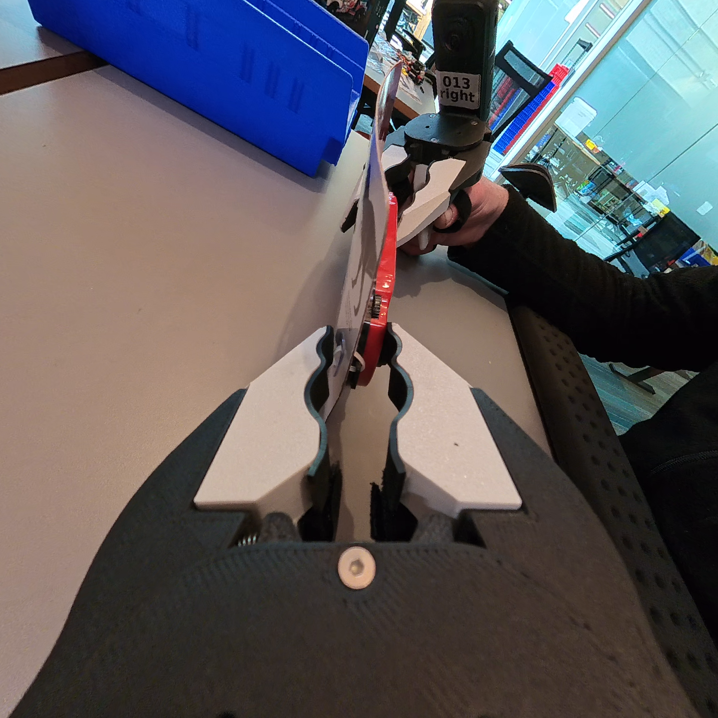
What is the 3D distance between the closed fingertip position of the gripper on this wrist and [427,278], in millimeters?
231

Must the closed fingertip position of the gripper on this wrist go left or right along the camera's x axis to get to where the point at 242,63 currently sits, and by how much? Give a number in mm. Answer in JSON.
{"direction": "left", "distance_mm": 105}

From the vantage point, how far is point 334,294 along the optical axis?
0.263 meters

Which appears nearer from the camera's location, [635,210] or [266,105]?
[266,105]

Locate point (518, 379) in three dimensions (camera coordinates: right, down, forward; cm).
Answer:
(17.5, 2.2, 33.0)

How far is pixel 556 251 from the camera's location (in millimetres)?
363

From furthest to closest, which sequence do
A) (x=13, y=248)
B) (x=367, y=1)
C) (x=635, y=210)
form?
(x=635, y=210) → (x=367, y=1) → (x=13, y=248)

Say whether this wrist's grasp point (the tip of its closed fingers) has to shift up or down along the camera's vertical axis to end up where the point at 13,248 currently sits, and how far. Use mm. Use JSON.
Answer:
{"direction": "up", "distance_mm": 44}

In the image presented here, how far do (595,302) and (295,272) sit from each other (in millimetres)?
370

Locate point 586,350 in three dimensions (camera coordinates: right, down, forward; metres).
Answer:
(0.316, -0.011, 0.419)

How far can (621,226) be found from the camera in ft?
12.574

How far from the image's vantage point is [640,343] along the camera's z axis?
1.275 feet

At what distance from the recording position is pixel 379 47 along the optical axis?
151.5 cm

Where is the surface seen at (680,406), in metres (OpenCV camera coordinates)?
(0.335, 0.050, 0.315)

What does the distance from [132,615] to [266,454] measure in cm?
3.4

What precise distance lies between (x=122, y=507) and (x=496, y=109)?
8.648 feet

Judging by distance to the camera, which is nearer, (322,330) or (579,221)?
(322,330)

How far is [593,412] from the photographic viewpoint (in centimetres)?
32.4

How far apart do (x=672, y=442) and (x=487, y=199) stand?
30.4cm

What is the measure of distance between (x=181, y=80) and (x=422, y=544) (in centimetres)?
42.2

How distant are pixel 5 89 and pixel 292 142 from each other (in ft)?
0.701

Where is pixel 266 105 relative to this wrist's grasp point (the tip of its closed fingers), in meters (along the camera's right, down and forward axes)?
(-0.091, -0.234, 0.145)

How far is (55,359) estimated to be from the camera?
144mm

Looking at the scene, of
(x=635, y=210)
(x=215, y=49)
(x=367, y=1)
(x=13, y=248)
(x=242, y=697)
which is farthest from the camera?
(x=635, y=210)

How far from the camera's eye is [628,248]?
2.621 m

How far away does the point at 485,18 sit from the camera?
0.206 metres
